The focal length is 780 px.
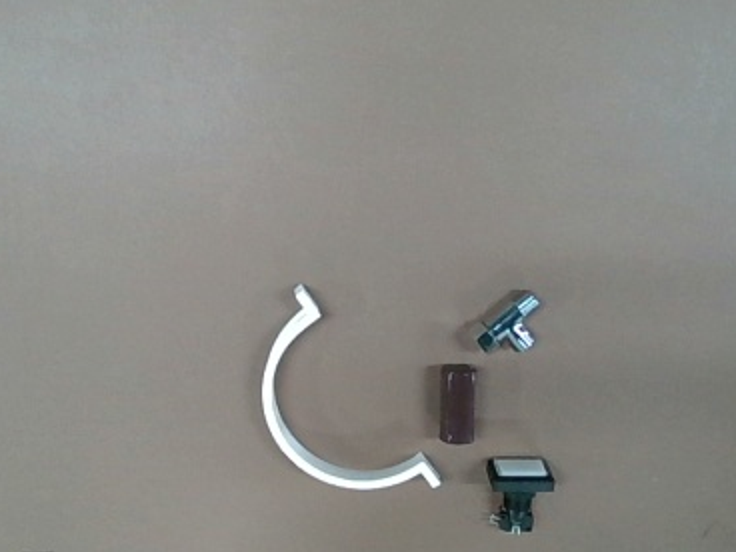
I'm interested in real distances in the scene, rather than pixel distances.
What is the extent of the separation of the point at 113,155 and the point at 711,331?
50.5 centimetres

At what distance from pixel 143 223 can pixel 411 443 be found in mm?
286

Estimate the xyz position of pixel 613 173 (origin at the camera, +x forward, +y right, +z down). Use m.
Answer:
(0.625, 0.193, -0.081)

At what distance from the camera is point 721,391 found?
2.148ft

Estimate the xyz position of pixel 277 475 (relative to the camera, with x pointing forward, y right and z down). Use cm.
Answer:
(65.3, -7.8, 17.0)

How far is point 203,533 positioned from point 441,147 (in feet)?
1.258

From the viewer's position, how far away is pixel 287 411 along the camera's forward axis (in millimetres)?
645

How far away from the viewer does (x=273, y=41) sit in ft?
1.971

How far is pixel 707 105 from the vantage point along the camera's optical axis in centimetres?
61.9

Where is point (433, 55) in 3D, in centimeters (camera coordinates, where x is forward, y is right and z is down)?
(60.7, 5.0, -17.0)

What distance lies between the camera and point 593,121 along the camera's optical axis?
0.618 m

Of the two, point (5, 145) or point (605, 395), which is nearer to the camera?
point (5, 145)

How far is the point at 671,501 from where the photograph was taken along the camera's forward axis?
66.8 cm

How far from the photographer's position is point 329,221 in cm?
62.3

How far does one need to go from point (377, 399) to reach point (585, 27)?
13.21 inches

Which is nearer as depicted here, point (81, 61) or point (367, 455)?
point (81, 61)

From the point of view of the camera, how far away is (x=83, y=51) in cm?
59.7

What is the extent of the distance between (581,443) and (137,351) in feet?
1.248

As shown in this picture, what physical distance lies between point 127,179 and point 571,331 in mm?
380

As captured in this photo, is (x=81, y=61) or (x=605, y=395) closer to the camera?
(x=81, y=61)

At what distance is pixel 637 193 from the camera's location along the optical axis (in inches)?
24.72
